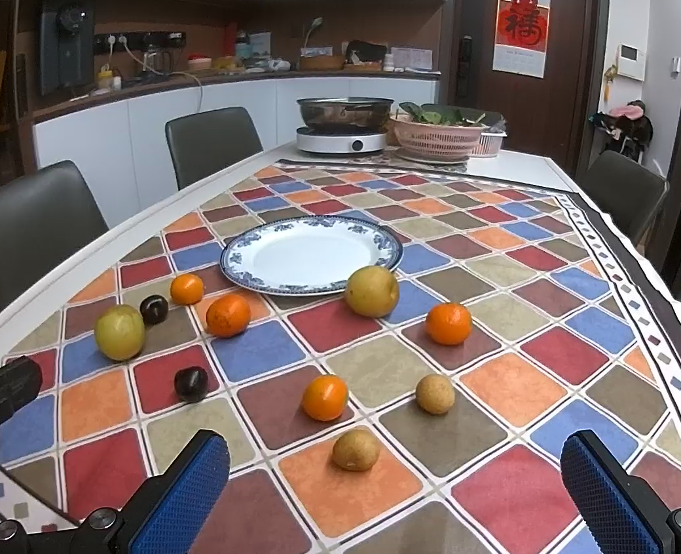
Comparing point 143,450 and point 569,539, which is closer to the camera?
point 569,539

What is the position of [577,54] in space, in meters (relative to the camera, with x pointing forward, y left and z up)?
(1.936, -1.408, 1.448)

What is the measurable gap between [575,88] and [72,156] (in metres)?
2.619

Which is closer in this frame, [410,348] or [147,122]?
[410,348]

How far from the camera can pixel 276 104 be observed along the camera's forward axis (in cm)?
215.5

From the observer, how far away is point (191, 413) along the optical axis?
0.274m

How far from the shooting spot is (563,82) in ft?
6.723

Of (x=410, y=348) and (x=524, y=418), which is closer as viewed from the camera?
(x=524, y=418)

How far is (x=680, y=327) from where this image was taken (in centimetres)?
34.5

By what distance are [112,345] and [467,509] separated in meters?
0.299

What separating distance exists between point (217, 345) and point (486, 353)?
9.26 inches

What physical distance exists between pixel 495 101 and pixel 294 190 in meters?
2.051

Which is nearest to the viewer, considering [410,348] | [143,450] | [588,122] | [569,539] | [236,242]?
[569,539]

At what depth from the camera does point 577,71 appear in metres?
1.985

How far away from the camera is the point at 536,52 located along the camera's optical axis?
6.639 feet

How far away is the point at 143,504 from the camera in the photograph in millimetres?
70

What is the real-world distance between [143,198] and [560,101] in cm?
236.4

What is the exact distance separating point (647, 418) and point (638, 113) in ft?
7.388

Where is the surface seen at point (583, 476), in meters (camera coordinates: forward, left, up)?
(0.081, -0.062, -0.051)

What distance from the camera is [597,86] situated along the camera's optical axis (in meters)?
1.853

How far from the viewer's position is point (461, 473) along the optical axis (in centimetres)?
22.2

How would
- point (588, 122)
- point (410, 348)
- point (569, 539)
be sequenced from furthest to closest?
point (588, 122) > point (410, 348) > point (569, 539)

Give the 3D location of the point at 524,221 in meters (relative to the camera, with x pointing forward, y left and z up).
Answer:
(0.625, -0.306, 0.099)
